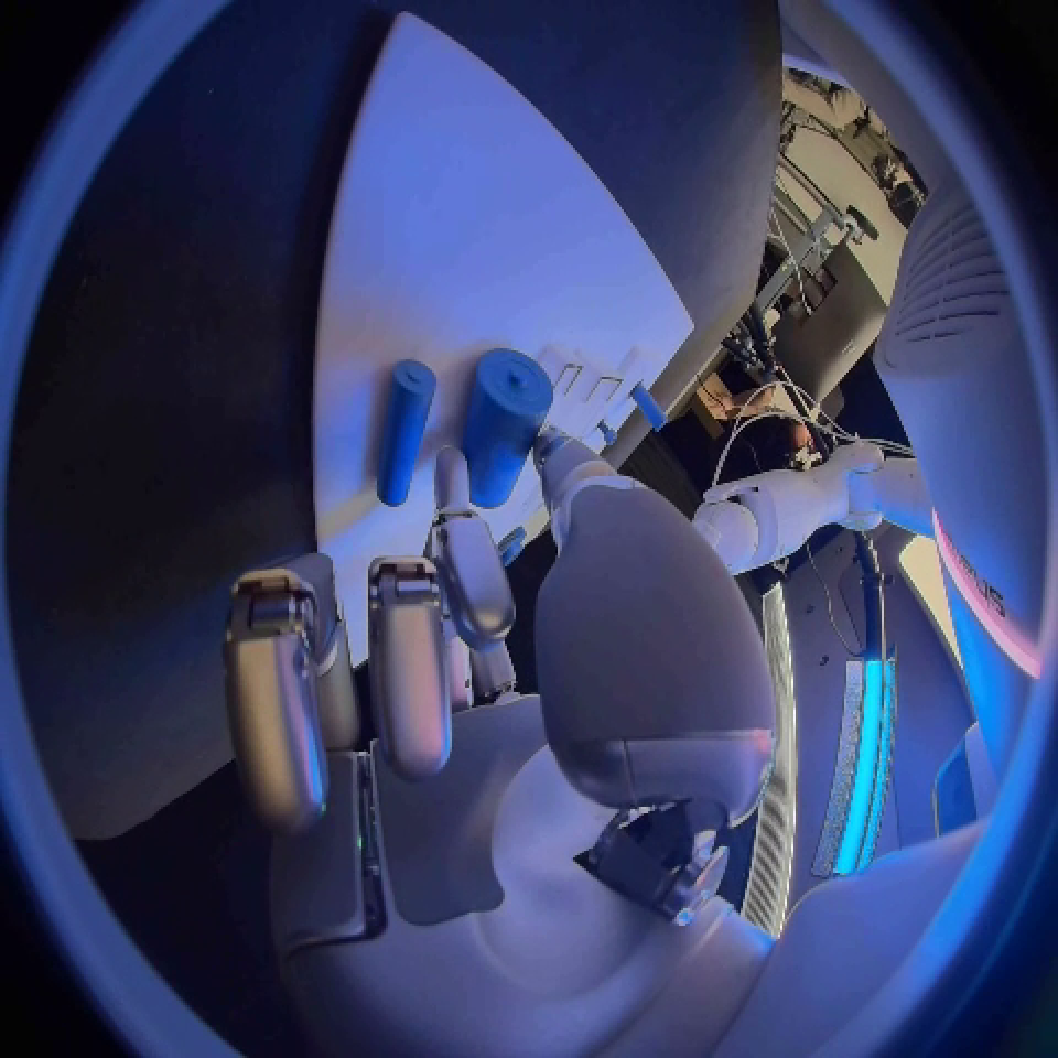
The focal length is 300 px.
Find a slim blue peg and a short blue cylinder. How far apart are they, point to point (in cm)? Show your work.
Slim blue peg: at (404, 430), depth: about 9.2 cm
Short blue cylinder: at (501, 426), depth: about 10.7 cm
Difference across the image: about 3.2 cm
Depth difference = 10.7 - 9.2 = 1.5 cm
Distance = sqrt(difference across the image^2 + depth difference^2) = sqrt(3.2^2 + 1.5^2) = 3.5 cm
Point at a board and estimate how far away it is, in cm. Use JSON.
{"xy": [463, 245], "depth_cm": 7.2}
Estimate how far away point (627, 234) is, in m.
0.110
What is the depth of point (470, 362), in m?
0.111
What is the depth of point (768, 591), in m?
2.429
